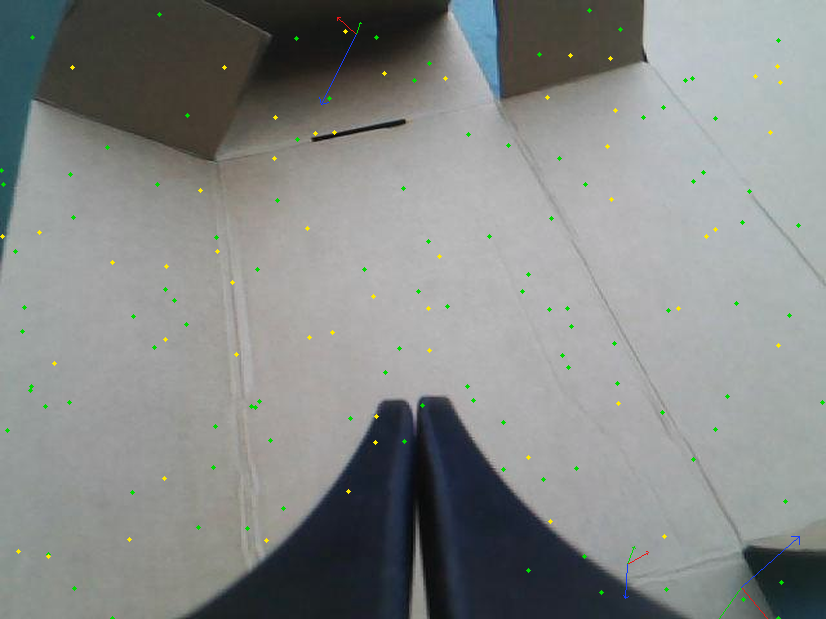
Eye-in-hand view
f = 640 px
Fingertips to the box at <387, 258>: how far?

227 millimetres

